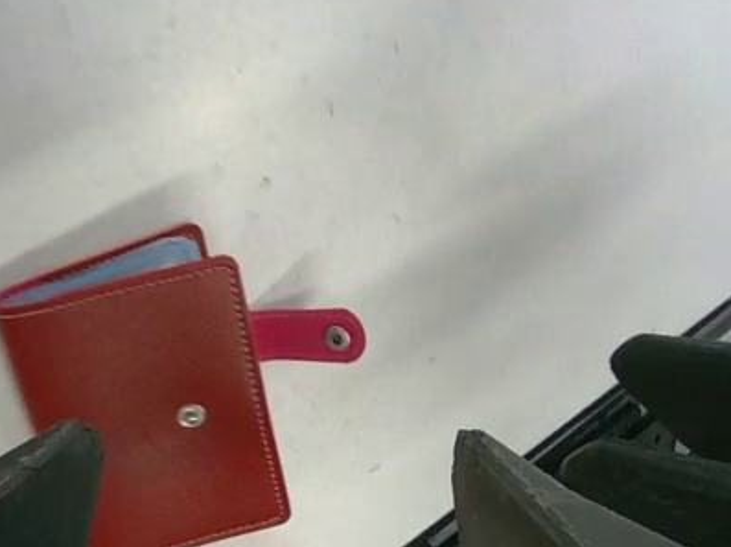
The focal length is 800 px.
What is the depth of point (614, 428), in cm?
49.6
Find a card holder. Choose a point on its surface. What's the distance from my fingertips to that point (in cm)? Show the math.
Where the fingertips would meet: pixel (272, 443), depth ≈ 14.9 cm
Card holder: pixel (139, 343), depth ≈ 24.9 cm
Ahead = object depth − fingertip depth = 24.9 − 14.9 = 10.0 cm
Right of the fingertips ≈ -4.5 cm
Down from the fingertips ≈ -2.0 cm
Straight-line distance = √(ahead² + right² + down²) = √(10.0² + (-4.5)² + (-2.0)²) = 11.1 cm
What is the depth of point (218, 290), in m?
0.25
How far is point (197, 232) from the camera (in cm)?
28.2
